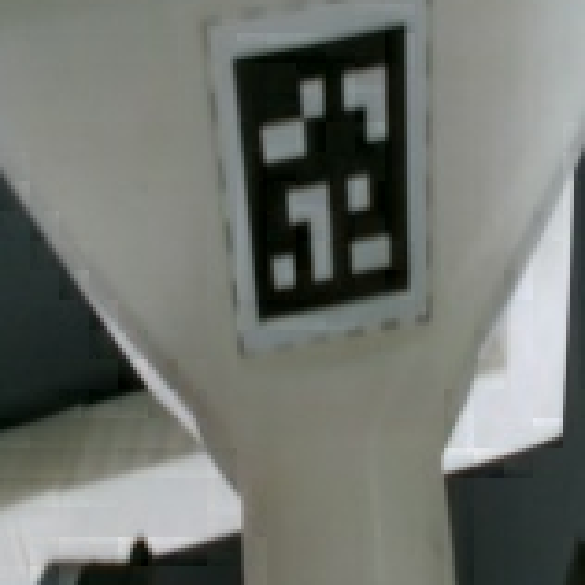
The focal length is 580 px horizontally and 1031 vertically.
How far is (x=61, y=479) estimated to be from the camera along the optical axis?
0.204 meters

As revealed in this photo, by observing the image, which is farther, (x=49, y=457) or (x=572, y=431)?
(x=572, y=431)

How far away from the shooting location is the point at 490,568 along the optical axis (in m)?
0.253

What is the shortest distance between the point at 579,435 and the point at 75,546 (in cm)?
19.5

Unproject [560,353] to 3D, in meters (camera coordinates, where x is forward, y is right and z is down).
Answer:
(0.191, 0.090, 0.012)

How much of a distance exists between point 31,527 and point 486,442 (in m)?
0.155

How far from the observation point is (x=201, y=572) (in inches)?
9.77

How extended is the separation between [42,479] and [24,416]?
0.027 metres

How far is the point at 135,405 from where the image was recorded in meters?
0.220

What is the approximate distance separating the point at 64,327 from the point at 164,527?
0.056 m

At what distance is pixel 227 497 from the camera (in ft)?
0.663

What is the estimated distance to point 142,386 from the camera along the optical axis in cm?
22.4

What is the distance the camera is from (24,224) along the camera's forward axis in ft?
0.680

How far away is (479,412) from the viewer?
196 mm

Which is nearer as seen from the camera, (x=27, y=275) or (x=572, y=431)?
(x=27, y=275)

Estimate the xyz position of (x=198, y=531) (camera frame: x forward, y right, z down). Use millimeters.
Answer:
(204, -32, 46)

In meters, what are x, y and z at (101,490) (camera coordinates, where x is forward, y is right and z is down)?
(0.200, -0.063, 0.037)

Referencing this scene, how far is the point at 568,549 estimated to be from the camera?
0.825 feet

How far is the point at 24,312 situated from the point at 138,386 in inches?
1.64

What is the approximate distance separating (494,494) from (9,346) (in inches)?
7.56
